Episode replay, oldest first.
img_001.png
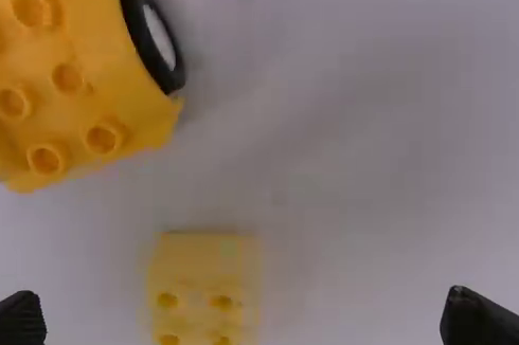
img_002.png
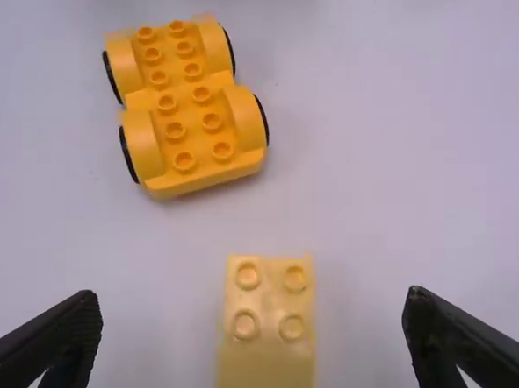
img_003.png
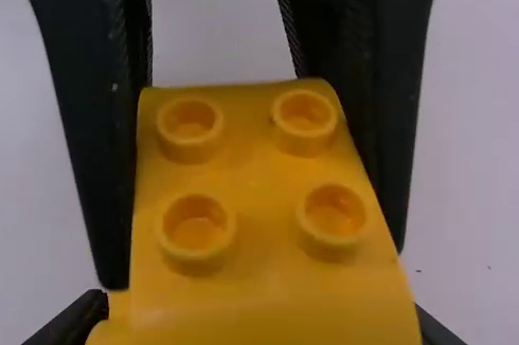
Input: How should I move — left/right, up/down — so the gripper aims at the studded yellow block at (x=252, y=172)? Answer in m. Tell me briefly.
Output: Adjust 0.00 meters right and 0.04 meters up.
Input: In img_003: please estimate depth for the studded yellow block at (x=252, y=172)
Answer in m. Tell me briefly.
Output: 0.06 meters.
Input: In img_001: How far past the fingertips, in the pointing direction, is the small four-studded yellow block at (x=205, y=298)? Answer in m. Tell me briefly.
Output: 0.02 meters.
